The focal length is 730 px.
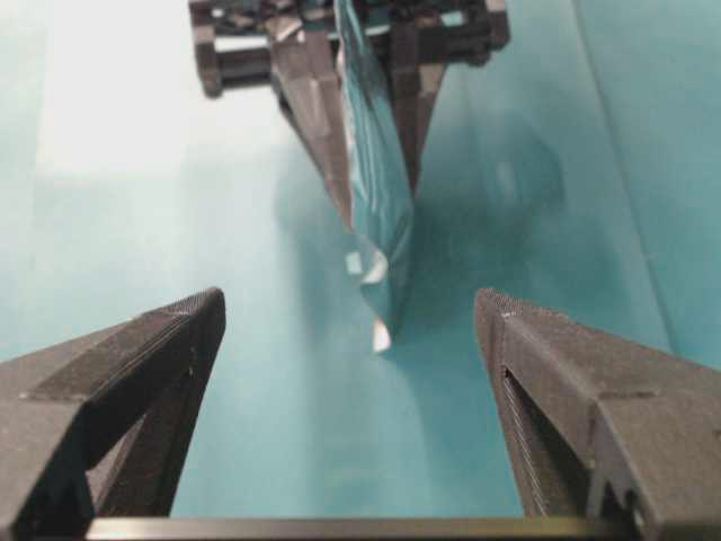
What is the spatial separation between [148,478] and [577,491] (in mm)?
70

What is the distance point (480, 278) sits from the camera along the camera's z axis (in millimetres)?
380

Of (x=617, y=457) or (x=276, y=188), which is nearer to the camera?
(x=617, y=457)

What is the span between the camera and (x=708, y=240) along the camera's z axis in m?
0.378

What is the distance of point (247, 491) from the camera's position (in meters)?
0.349

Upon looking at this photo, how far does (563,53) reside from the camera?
430mm

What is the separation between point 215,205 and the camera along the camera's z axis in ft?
1.344

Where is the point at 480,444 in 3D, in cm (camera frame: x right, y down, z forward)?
(5.9, 7.8, 34.9)

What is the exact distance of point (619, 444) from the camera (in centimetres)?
8.3

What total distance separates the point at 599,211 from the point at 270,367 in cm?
19.2

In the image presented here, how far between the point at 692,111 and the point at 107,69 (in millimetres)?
346

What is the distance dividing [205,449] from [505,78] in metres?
0.266

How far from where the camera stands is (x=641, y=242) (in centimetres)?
38.0

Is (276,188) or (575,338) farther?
(276,188)

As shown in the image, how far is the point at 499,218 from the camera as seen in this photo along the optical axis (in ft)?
1.288

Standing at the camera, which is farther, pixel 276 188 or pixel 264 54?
pixel 276 188

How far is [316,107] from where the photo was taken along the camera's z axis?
331mm

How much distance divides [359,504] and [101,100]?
0.929 feet

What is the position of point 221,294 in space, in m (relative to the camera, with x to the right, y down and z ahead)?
(-0.029, 0.003, 0.156)

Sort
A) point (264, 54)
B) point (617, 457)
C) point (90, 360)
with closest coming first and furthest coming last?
point (617, 457)
point (90, 360)
point (264, 54)

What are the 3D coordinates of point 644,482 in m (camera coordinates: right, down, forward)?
(0.031, 0.021, 0.078)

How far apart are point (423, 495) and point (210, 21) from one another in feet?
0.782

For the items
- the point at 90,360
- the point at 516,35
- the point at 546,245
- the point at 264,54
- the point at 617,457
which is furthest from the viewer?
the point at 516,35
